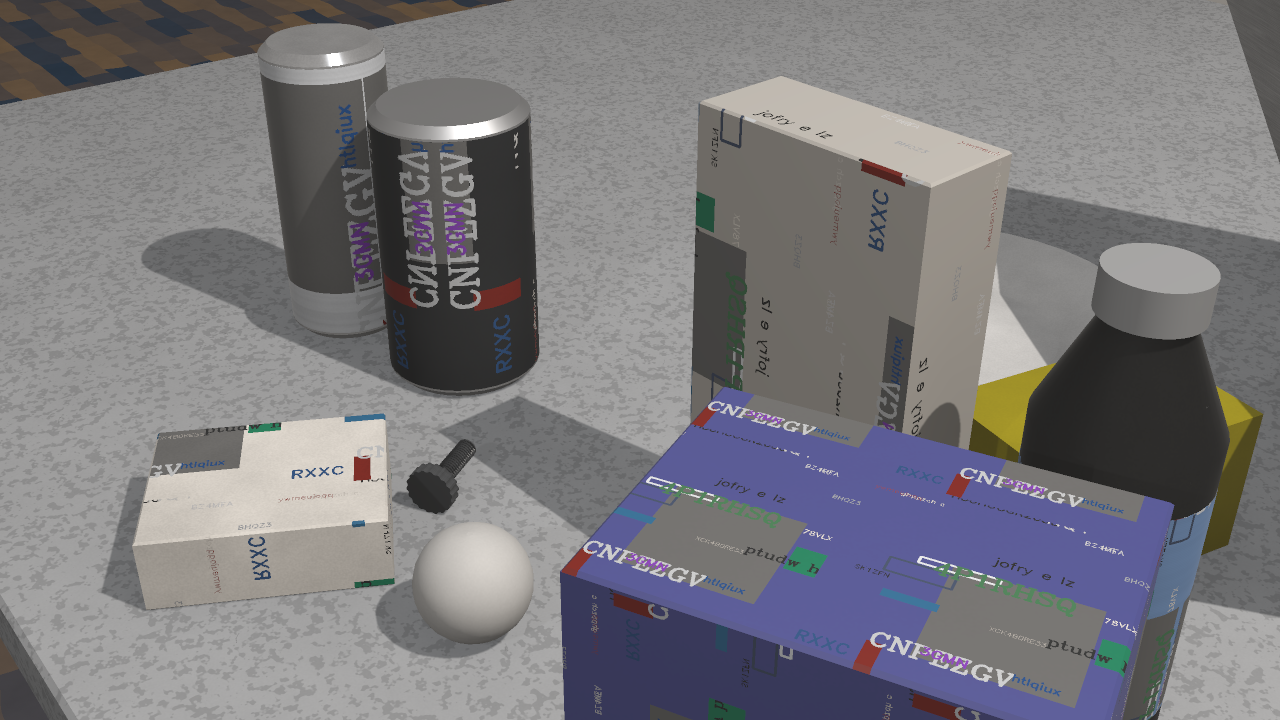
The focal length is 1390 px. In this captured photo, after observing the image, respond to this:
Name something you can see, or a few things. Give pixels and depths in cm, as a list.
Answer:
- box (266, 512): 47.6 cm
- bolt (439, 480): 51.5 cm

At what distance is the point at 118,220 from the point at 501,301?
29.0 centimetres

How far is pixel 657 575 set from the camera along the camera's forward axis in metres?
0.232

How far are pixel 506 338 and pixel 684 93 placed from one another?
1.300ft

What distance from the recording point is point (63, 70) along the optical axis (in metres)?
3.063

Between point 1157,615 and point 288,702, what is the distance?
26.2 cm

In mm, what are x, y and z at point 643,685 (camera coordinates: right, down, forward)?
(1, 56, 237)

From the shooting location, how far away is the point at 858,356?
0.414m

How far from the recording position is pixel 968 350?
0.420m

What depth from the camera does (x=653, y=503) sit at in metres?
0.249

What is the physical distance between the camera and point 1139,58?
3.295ft

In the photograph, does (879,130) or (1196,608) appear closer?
(879,130)

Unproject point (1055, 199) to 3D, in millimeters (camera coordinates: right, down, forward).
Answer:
(234, -90, 783)

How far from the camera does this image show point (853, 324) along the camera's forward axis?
411mm

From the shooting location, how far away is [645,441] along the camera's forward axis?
56.7 cm

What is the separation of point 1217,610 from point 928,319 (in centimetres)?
17.2

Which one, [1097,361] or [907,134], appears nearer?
[1097,361]

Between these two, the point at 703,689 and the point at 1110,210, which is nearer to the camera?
the point at 703,689
